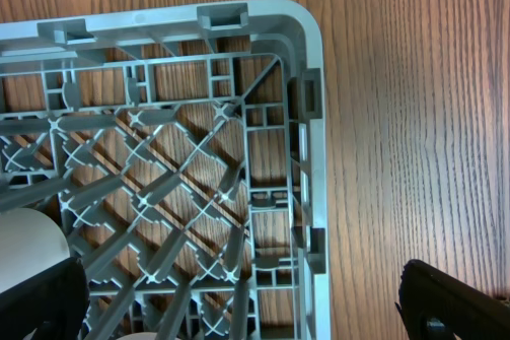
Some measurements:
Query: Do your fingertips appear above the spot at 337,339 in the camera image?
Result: Yes.
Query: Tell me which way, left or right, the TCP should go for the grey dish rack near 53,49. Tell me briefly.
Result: That's left.
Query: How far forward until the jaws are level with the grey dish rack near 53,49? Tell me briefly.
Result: Around 16.5 centimeters to go.
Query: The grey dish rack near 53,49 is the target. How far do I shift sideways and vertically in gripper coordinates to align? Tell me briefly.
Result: You'd move 13.3 centimeters to the left and 4.4 centimeters up.
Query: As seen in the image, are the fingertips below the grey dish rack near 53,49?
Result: Yes.
